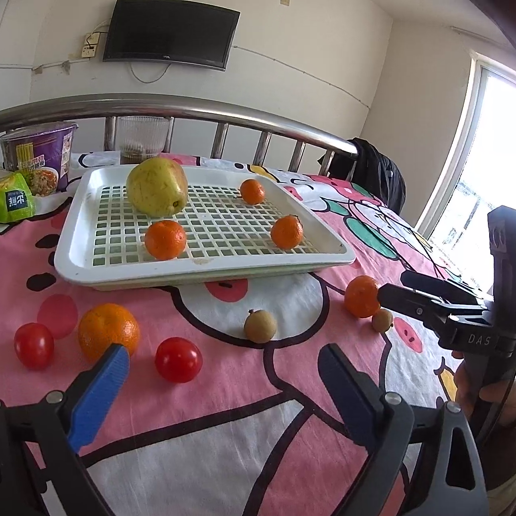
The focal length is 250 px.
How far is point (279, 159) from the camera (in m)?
1.72
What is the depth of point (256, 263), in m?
0.20
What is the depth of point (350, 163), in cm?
76.9
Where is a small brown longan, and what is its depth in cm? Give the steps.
Pixel: (259, 326)
Opposite edges: (255, 342), (266, 310)
Size in the image = √((266 − 255)² + (342 − 310)²) = 34 px
True size ≈ 2.5 cm
Distance = focal length × true size ÷ size in the image = 250 × 2.5 ÷ 34 = 18.4 cm
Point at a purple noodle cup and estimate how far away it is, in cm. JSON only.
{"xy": [38, 157], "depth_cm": 23.5}
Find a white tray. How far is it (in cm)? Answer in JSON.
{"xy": [74, 257], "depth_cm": 17.1}
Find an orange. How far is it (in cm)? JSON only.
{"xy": [108, 332], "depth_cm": 13.2}
